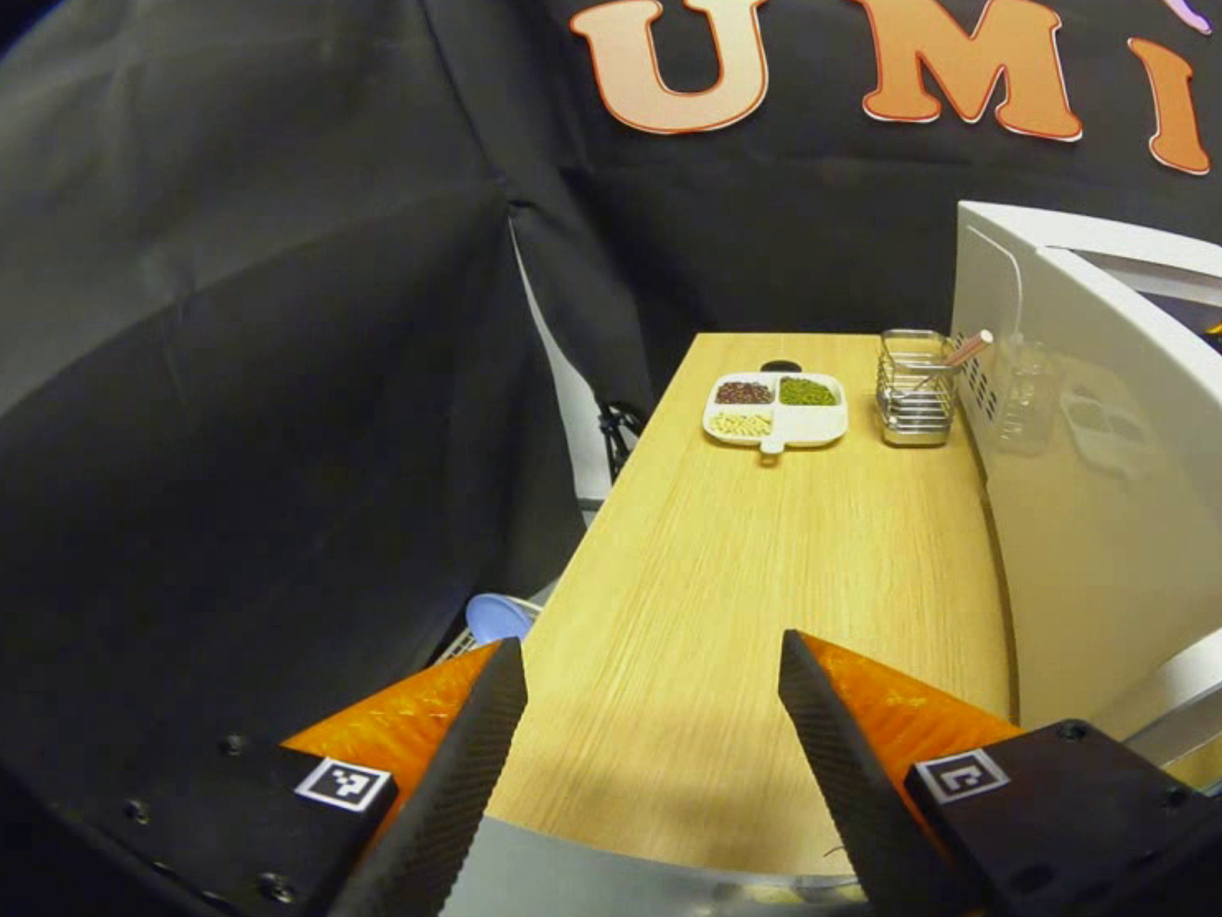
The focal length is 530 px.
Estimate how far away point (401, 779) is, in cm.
6.7
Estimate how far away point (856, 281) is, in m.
0.81
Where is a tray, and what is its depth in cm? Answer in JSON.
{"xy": [803, 424], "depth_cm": 56.4}
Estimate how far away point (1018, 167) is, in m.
0.57
